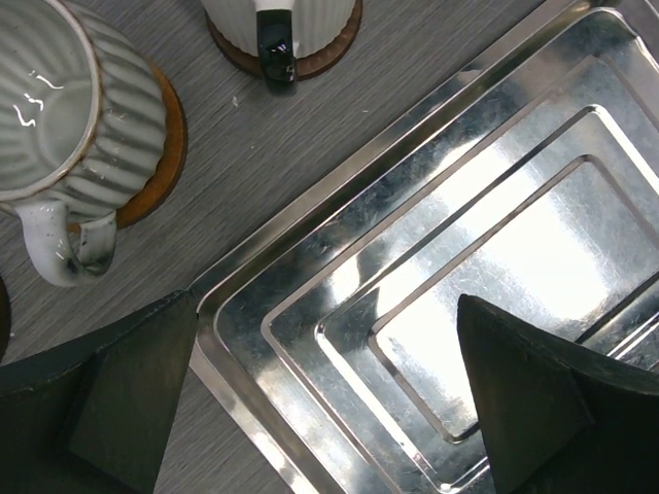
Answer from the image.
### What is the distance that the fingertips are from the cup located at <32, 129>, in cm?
Roughly 20.1 cm.

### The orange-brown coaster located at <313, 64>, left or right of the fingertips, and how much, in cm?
Around 0.9 cm left.

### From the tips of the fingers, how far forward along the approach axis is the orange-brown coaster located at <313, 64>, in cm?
15.9 cm more.

